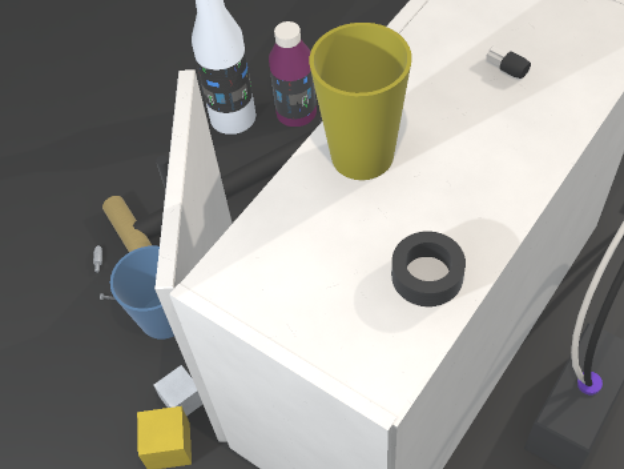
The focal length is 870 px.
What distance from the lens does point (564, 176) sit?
2.188 feet

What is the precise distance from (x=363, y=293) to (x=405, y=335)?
43 millimetres

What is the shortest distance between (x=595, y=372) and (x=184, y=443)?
0.402 m

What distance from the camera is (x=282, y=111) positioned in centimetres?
110.6

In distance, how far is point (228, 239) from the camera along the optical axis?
65.4 centimetres

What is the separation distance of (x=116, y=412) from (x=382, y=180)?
42.3 centimetres

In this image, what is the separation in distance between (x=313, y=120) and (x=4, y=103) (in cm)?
42.1

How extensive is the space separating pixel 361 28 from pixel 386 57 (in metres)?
0.029

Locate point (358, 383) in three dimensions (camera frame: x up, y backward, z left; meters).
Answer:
(-0.099, -0.582, -0.031)

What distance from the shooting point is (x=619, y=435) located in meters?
0.870

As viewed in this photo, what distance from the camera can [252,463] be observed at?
0.876 metres

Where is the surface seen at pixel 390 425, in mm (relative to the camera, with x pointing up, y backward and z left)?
(-123, -564, -51)

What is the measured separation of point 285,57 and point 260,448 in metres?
0.465

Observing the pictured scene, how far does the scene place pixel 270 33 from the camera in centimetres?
122.1

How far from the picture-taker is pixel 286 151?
3.510 feet

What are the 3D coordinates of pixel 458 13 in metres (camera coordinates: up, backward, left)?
(0.193, -0.773, -0.128)

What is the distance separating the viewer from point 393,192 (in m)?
0.669

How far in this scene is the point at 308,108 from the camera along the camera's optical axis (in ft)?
3.621
